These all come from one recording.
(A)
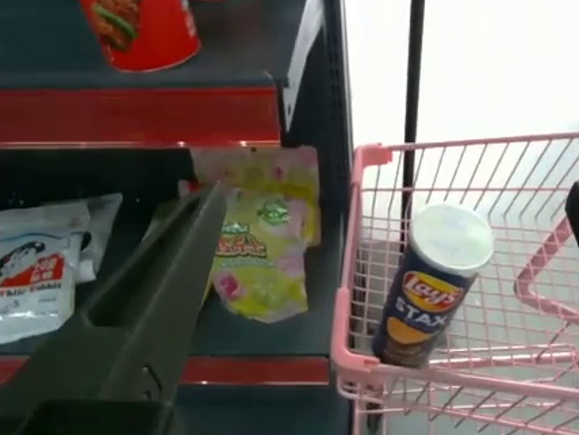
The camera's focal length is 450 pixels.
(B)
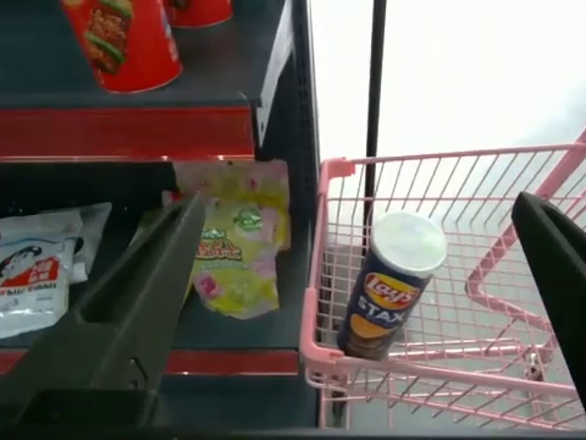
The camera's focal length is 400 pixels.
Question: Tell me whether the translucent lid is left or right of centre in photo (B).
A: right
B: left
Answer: A: right

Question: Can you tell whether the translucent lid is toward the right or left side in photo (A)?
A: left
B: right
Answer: B: right

